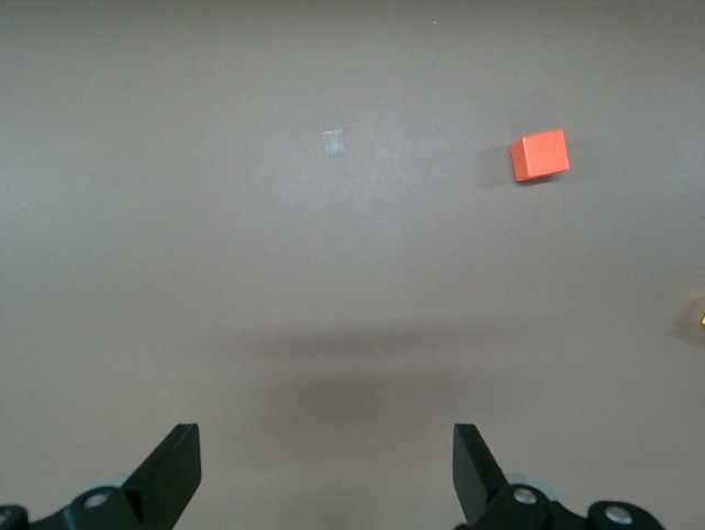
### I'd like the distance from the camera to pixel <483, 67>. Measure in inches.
Maybe 21.7 in.

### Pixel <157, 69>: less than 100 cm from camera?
Yes.

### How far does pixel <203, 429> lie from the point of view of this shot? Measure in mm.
Looks like 594 mm.

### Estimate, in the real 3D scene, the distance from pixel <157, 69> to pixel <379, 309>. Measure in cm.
Somewhere around 43.2 cm.

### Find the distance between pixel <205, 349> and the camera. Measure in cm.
Close to 58.7 cm.

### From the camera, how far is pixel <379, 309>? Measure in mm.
I'd estimate 575 mm.

